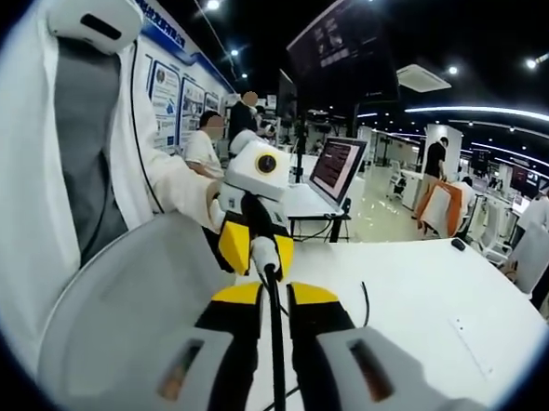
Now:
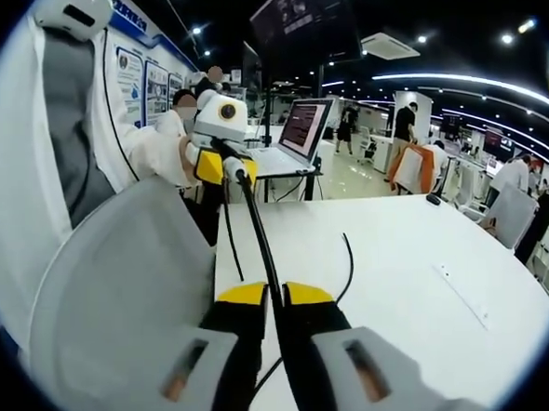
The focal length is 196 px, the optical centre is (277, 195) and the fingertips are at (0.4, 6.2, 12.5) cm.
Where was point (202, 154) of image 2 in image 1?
[226, 226]
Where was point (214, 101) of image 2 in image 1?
[252, 149]
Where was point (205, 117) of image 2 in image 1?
[239, 166]
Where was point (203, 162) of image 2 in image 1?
[226, 237]
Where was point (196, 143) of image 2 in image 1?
[223, 203]
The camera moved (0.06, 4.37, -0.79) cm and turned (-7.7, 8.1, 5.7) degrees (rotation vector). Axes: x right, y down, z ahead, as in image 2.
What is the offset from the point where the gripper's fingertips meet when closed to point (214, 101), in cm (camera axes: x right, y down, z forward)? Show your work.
Same point in image 1: (252, 149)
Lens distortion: too large to triangulate
Estimated depth ~ 25.3 cm
Right of the camera ~ -9.3 cm
Down from the camera ~ -13.8 cm
From the fingertips = (right, down, depth) - fingertips = (-9.3, -13.8, 25.3) - (0.4, 6.2, 12.5) = (-9.7, -20.0, 12.8) cm
Between the fingers? no
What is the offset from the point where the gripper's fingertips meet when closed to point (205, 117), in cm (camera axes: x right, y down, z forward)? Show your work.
Same point in image 1: (239, 166)
Lens distortion: too large to triangulate
Estimated depth ~ 25.3 cm
Right of the camera ~ -10.5 cm
Down from the camera ~ -11.3 cm
From the fingertips = (right, down, depth) - fingertips = (-10.5, -11.3, 25.3) - (0.4, 6.2, 12.5) = (-10.9, -17.5, 12.8) cm
Between the fingers? no
